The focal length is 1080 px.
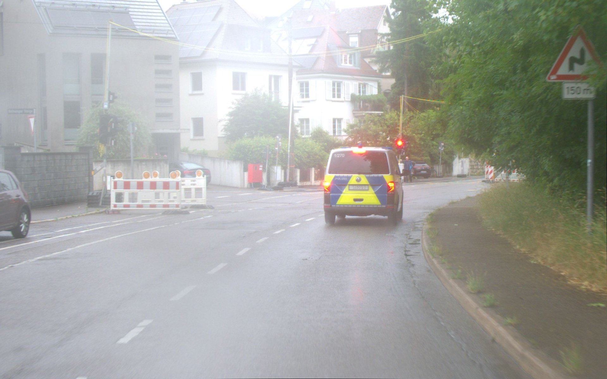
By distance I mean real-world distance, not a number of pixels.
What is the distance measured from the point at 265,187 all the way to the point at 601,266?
43.0m

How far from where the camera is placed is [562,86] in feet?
55.0

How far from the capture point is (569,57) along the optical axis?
46.3 feet

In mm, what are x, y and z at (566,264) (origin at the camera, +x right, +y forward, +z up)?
(3663, 14958, -1083)

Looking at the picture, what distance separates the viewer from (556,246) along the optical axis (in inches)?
627

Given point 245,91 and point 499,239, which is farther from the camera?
point 245,91

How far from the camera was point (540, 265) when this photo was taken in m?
15.4

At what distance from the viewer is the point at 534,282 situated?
1315 centimetres

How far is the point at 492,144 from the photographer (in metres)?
20.3

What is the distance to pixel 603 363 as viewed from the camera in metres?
7.67

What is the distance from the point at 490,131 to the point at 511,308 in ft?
22.8

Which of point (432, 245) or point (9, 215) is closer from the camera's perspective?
point (432, 245)

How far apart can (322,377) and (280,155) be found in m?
50.8

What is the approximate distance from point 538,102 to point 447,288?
178 inches

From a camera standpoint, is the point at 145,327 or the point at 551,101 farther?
the point at 551,101

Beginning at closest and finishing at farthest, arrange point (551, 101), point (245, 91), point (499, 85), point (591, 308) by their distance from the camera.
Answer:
point (591, 308)
point (551, 101)
point (499, 85)
point (245, 91)

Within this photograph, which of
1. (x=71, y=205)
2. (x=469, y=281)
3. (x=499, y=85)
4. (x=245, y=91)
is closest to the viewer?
(x=469, y=281)

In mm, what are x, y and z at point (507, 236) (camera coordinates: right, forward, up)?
(4069, 21379, -988)

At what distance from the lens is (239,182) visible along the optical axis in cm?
5772

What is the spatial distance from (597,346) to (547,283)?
4.46m

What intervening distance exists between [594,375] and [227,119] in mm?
64858

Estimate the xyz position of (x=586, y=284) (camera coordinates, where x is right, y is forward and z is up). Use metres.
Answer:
(3.47, 13.17, -1.20)

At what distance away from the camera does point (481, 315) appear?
10856 mm
